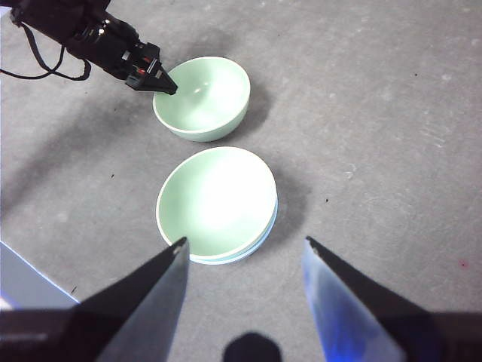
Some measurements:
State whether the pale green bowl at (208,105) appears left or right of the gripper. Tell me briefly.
Left, I think.
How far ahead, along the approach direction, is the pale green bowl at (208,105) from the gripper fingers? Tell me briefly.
About 40.0 cm along the axis.
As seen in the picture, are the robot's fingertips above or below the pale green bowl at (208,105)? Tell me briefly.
In the picture, the robot's fingertips are below the pale green bowl at (208,105).
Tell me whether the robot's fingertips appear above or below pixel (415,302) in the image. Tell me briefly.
In the image, the robot's fingertips are above pixel (415,302).
